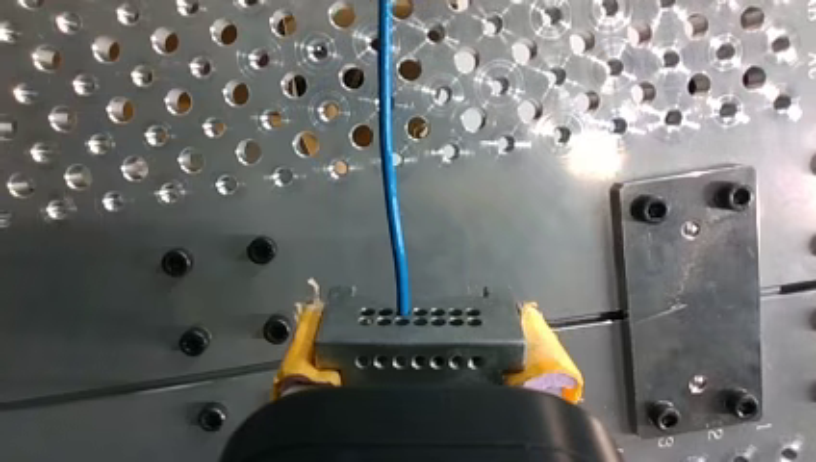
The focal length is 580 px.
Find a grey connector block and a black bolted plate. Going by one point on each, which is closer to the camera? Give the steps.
Grey connector block: pixel (420, 337), depth ≈ 11.0 cm
Black bolted plate: pixel (688, 297), depth ≈ 21.7 cm
Comparison: 11.0 < 21.7
Closer to the camera: grey connector block
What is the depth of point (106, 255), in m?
0.209
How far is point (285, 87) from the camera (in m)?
0.201
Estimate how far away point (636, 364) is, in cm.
22.2
